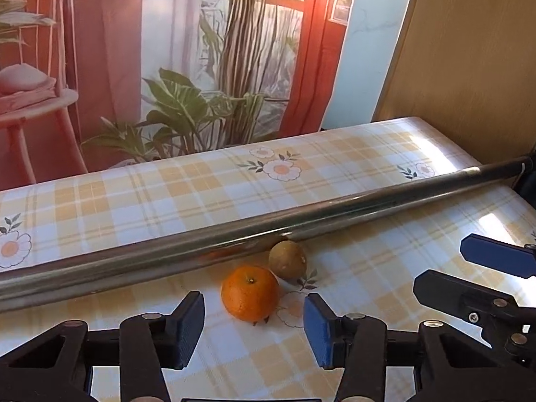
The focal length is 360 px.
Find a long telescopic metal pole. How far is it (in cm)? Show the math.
Location: (158, 257)
Endpoints: (208, 226), (216, 262)
Size in pixels = √((216 − 208)² + (262 − 226)²) = 37 px
Real size ≈ 2.5 cm
Distance from the camera = focal length × real size / size in pixels = 360 × 2.5 / 37 = 24.3 cm
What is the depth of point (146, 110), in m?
0.61
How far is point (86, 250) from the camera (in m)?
0.26
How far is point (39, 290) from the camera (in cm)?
20.2
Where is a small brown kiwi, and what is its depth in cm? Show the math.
Location: (286, 257)
Endpoints: (287, 240), (287, 280)
Size in pixels = 280 − 240 = 40 px
Real size ≈ 2.8 cm
Distance from the camera = focal length × real size / size in pixels = 360 × 2.8 / 40 = 25.2 cm
